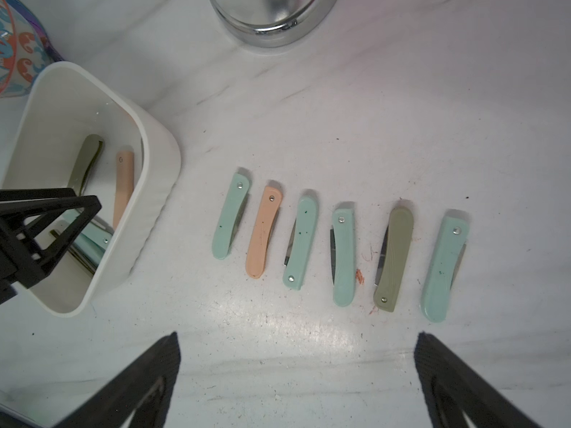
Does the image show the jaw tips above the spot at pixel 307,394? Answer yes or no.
Yes.
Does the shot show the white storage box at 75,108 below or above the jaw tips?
In the shot, the white storage box at 75,108 is above the jaw tips.
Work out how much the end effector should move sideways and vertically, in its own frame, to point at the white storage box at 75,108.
You'd move 0.26 m left and 0.06 m up.
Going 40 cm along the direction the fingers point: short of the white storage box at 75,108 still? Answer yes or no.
No.
